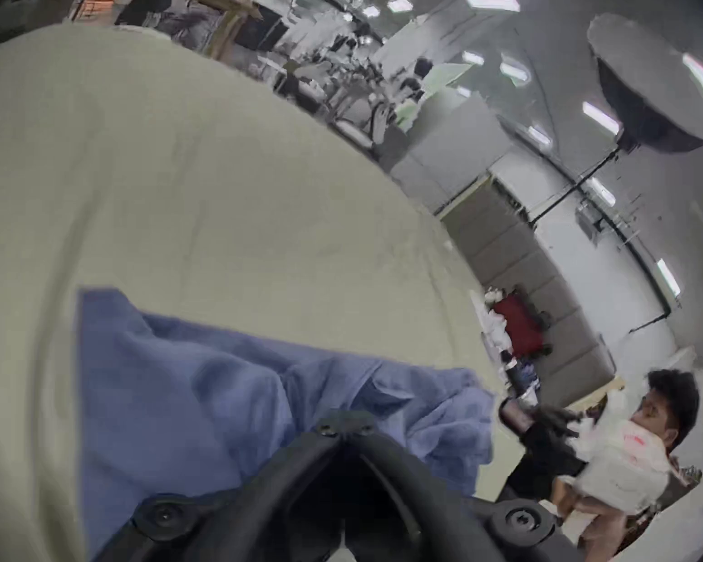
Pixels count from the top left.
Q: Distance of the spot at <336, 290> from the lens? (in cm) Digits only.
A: 28.4
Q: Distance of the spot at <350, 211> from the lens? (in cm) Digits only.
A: 46.1
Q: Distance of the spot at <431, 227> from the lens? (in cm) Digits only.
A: 99.5
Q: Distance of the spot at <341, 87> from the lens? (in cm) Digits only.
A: 297.7
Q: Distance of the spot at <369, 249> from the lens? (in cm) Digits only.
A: 42.0
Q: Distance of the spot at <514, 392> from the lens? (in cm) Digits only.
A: 63.4
